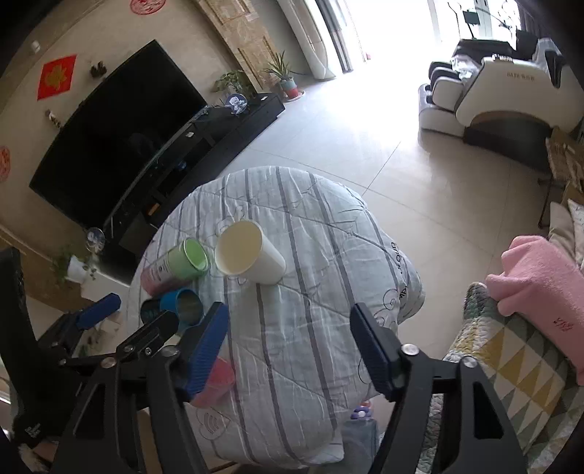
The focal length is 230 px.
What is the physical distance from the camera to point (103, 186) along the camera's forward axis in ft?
4.126

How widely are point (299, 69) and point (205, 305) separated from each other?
2799 mm

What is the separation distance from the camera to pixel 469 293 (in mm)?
553

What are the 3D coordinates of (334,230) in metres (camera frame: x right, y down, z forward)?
(0.067, -0.028, 0.321)

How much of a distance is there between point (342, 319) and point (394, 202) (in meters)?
1.008

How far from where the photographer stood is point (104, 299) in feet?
0.547

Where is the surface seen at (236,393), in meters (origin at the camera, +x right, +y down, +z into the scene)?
(-0.073, 0.205, 0.268)

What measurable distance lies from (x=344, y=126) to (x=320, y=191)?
1429 millimetres

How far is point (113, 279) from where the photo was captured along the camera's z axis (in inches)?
55.87

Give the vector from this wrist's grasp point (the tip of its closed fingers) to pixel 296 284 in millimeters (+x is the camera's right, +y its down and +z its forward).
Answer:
(11, 12, 180)

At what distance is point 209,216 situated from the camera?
1.470 feet

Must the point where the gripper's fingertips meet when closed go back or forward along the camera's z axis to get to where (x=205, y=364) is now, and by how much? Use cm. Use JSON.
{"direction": "back", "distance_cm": 4.7}

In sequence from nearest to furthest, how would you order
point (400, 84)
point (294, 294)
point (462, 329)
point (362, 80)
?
point (294, 294), point (462, 329), point (400, 84), point (362, 80)

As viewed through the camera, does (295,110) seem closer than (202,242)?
No

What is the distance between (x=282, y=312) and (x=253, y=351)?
70mm

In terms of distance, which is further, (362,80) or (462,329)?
(362,80)

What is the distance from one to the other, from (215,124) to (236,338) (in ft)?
5.701

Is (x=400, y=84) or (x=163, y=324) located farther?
(x=400, y=84)

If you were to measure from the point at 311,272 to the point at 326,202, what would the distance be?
4.61 inches

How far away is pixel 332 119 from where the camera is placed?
155.6cm

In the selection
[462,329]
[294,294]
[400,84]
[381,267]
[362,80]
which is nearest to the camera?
[381,267]

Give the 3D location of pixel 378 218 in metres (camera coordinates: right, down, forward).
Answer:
(0.461, -0.162, 1.073)

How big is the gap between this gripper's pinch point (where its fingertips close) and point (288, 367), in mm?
175

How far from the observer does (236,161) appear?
1743 mm

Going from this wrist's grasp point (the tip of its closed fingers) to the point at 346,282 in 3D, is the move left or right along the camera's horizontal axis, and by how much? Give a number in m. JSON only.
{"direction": "right", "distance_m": 0.074}

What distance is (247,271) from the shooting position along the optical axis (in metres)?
0.253

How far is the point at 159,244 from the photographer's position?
48.5 centimetres
